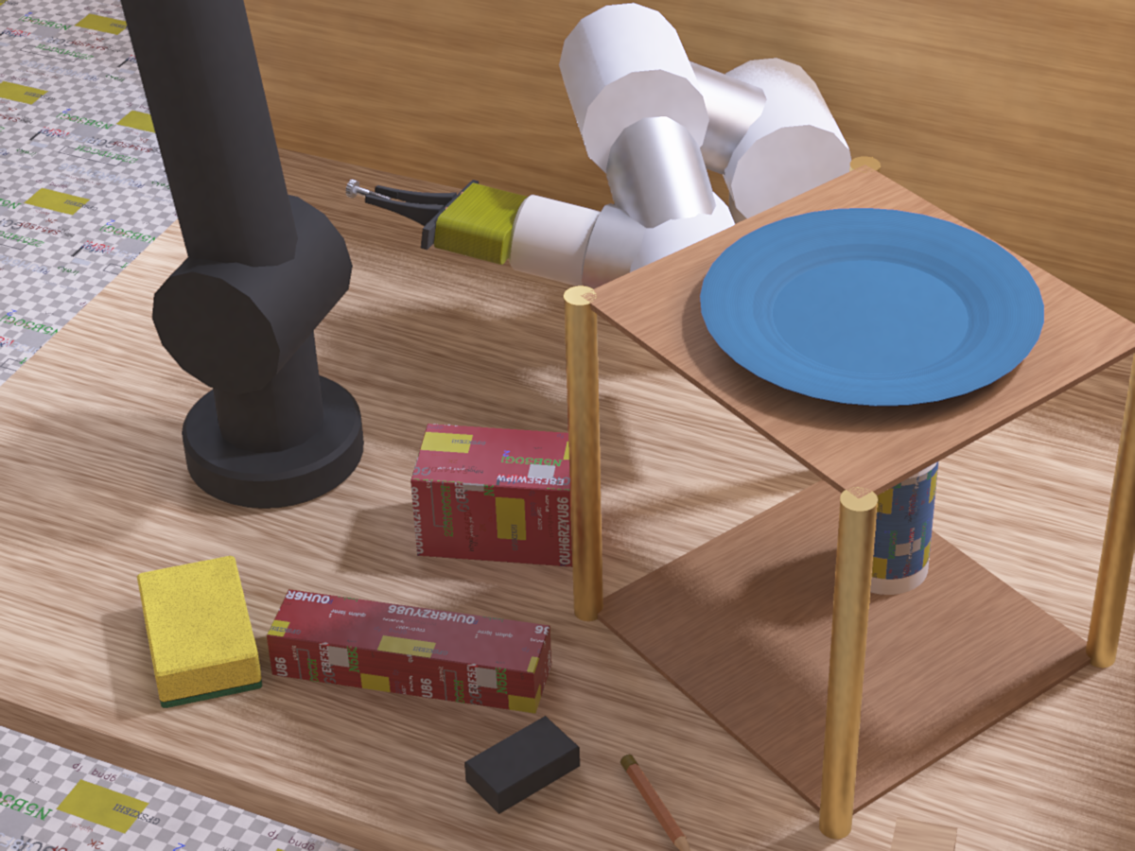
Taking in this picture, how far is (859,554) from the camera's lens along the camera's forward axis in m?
1.313

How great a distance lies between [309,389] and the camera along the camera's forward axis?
68.13 inches

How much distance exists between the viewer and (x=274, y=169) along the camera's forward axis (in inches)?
63.84

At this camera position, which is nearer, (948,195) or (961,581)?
(961,581)

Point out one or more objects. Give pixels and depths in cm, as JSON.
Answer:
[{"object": "sponge", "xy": [199, 632], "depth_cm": 158.5}]

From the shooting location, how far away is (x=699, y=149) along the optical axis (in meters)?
1.724

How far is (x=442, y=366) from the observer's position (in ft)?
6.172

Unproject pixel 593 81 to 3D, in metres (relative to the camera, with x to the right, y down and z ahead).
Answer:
(0.020, -0.260, 1.699)

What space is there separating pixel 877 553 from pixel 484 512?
288 mm

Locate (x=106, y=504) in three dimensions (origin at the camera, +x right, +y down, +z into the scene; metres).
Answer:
(-0.359, 0.061, 1.751)

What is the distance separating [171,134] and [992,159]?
0.677 m

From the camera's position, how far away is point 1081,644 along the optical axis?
5.233 ft

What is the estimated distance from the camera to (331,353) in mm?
1900

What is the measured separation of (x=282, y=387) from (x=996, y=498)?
0.553 meters

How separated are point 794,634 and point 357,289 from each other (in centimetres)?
56.8

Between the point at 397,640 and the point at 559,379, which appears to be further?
the point at 559,379

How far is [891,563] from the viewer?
5.319 ft

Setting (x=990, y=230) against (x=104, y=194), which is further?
(x=104, y=194)
